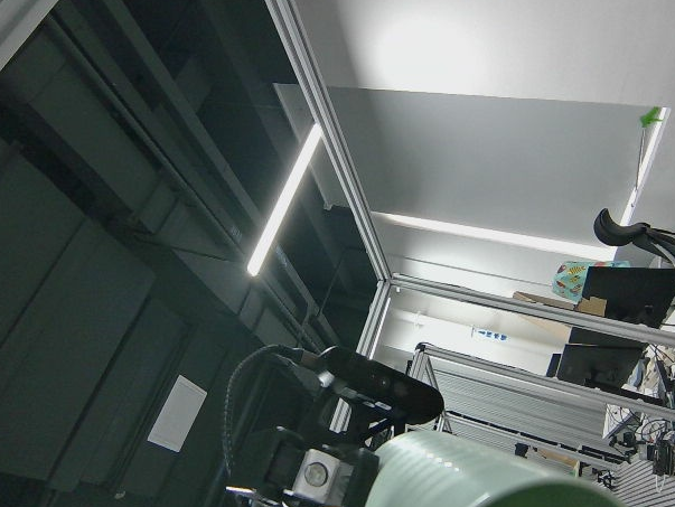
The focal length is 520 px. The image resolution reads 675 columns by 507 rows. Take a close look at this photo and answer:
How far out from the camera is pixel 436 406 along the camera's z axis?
0.386 m

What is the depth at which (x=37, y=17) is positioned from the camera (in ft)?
1.427

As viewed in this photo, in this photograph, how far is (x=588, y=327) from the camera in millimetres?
1276

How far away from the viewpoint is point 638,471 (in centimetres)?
211.5

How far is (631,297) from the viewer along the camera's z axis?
197.6 cm

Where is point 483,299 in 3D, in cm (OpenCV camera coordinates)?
(38.5, 12.1, 137.2)

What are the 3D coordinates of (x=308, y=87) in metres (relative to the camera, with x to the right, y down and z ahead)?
(-0.051, -0.289, 0.898)

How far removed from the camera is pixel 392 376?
1.263 feet

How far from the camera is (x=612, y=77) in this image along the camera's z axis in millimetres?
2808

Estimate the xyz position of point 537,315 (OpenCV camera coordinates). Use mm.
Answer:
(513, 158, 1328)

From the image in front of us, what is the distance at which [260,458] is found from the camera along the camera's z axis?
29.5cm

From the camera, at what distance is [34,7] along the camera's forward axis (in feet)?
1.402

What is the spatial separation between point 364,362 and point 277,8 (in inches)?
24.23
